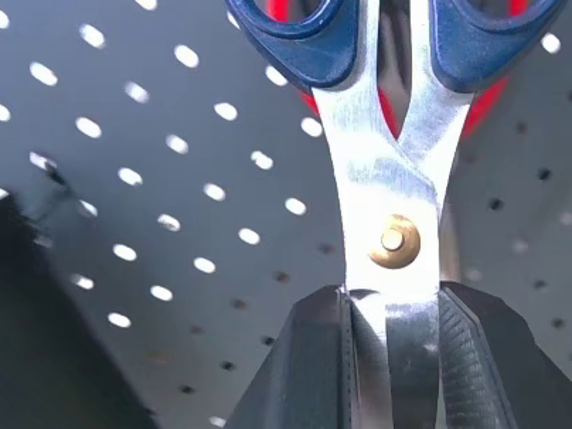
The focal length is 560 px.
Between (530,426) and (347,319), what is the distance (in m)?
0.032

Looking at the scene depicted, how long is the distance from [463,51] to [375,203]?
0.090 feet

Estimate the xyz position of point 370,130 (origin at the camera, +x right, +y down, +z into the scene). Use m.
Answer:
(0.014, -0.014, 0.092)

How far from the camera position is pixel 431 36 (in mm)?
88

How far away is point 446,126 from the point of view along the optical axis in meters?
0.091

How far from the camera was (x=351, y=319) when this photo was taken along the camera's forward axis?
94 millimetres

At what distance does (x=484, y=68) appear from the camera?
85mm

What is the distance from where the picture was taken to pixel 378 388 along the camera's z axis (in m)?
0.094

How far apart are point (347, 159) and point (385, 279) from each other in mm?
21

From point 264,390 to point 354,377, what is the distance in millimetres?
28

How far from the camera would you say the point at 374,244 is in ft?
0.305

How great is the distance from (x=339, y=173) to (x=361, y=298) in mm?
21

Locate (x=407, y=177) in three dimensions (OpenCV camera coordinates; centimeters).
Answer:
(2.0, -0.6, 9.2)

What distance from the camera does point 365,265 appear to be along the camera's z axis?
0.307 ft

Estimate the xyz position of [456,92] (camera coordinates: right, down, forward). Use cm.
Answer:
(2.8, -2.0, 8.9)

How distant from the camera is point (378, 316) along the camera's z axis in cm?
9.3

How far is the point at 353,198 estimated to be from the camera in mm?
93
